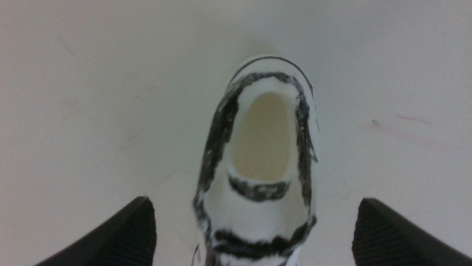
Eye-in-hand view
Operator: Report fingertip-to-shoe at (254, 198) range. (in centimeters) Use a full sentence.
Robot: The straight-line distance between the gripper tips and the shoe at (254, 198) is 1.5 cm.
